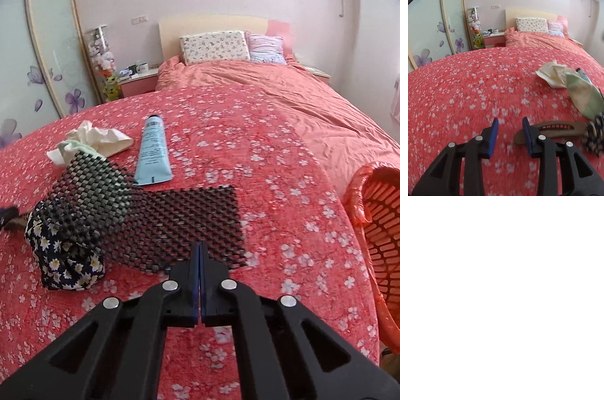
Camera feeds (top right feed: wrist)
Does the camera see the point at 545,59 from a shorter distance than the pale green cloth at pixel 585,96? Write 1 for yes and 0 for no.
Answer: 0
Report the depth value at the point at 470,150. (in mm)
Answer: approx. 62 mm
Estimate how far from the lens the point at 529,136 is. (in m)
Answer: approx. 0.080 m
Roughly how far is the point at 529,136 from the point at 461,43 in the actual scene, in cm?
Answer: approx. 196.3 cm
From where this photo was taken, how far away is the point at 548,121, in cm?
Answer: approx. 11.9 cm
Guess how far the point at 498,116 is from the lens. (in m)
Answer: approx. 0.145 m
